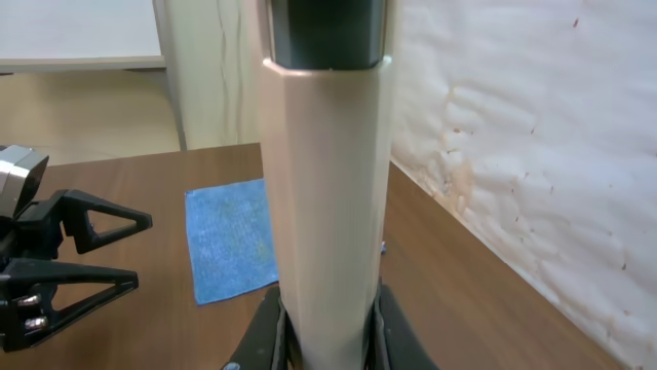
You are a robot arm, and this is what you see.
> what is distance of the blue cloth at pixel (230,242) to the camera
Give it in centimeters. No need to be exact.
Roughly 58 cm
